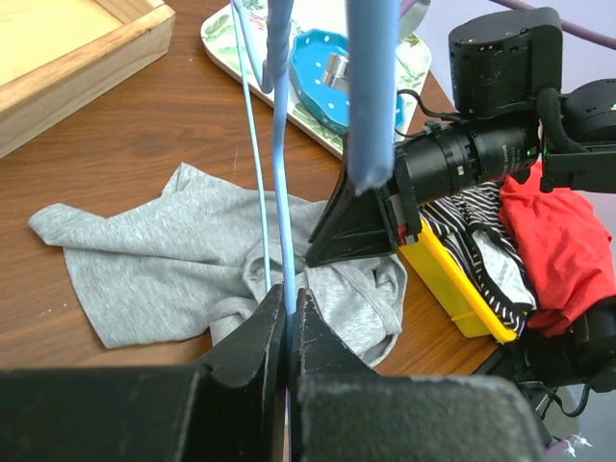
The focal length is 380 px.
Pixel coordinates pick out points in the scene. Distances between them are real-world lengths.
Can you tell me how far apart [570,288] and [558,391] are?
0.510 ft

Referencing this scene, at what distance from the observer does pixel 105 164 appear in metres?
0.340

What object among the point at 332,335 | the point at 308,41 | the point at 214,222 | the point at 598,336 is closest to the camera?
the point at 332,335

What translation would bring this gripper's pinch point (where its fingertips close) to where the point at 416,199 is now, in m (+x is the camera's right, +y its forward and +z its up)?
(0.087, 0.142, 0.051)

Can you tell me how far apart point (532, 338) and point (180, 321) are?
1.495ft

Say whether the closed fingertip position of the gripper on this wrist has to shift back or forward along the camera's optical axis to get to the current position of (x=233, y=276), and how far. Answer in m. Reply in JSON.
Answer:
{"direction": "forward", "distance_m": 0.173}

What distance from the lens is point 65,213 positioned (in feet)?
0.951

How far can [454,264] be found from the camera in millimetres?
432

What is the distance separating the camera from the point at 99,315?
0.280m

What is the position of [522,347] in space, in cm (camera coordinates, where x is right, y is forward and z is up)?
(28.0, 50.1, -15.3)

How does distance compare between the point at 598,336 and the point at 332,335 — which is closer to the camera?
the point at 332,335

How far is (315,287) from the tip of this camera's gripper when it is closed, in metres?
0.183

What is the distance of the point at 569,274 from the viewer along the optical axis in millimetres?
454

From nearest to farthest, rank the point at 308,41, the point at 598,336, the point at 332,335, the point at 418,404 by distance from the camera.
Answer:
the point at 418,404 → the point at 332,335 → the point at 598,336 → the point at 308,41

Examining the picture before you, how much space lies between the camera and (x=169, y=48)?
438mm

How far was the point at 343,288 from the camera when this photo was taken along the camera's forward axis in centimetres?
34.0

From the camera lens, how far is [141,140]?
0.369 metres

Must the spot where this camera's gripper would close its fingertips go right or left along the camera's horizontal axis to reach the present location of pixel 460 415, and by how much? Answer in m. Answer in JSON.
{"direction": "right", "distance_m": 0.020}

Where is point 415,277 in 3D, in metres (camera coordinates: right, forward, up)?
(0.129, 0.479, -0.056)

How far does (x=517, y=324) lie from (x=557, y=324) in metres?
0.081

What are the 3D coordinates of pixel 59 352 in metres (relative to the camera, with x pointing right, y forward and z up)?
(-0.182, 0.264, -0.085)

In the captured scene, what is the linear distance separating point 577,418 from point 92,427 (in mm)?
658

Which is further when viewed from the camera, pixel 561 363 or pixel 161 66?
pixel 561 363

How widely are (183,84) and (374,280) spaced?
0.306m

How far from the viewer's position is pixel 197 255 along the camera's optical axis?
1.025 feet

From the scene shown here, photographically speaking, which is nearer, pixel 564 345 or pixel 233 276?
pixel 233 276

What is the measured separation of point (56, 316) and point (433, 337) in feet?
1.260
